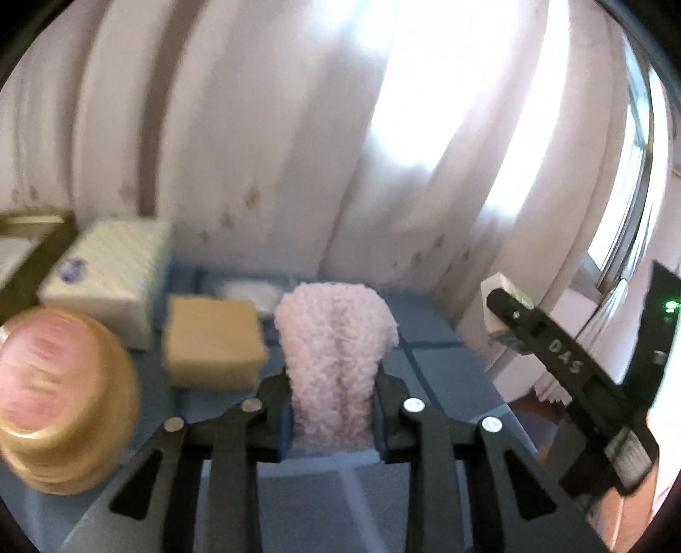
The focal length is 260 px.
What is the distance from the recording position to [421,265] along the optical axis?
13.77 inches

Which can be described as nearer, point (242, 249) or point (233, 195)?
point (233, 195)

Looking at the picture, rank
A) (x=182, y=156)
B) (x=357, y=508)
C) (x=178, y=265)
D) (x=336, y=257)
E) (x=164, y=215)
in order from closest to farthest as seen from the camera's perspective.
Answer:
(x=357, y=508) < (x=182, y=156) < (x=164, y=215) < (x=178, y=265) < (x=336, y=257)

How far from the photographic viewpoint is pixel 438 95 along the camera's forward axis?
0.669 feet

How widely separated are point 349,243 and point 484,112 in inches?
9.27

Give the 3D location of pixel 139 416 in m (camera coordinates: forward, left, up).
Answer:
(0.117, 0.123, -0.080)

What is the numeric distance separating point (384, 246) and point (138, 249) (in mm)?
271

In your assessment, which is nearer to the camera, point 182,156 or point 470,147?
point 182,156

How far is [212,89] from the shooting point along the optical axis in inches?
6.19

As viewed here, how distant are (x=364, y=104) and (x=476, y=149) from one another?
14.7 cm

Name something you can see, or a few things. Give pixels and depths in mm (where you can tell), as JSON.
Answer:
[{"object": "fluffy pale pink cloth", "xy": [336, 340], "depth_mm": 100}, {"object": "yellow sponge", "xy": [213, 343], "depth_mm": 146}, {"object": "white tissue box", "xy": [107, 277]}, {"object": "pink-lidded gold jar", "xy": [60, 396]}]

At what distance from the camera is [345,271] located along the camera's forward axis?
33.4 centimetres

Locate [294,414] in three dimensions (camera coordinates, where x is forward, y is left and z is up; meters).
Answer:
(0.087, 0.014, -0.045)

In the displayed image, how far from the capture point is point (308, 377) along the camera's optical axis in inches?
3.59

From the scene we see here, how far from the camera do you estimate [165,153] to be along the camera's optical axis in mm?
185

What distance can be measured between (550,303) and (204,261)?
0.428 meters

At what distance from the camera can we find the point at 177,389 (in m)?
0.145

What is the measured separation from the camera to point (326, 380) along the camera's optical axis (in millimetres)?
92
